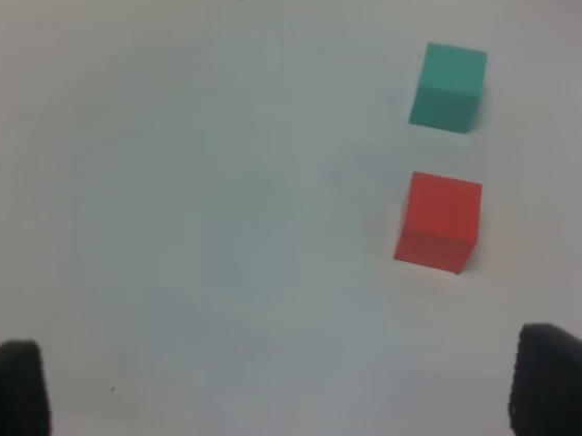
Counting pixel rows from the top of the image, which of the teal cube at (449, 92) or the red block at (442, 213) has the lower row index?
The teal cube
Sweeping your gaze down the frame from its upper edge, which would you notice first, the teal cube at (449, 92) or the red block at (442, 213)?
The teal cube
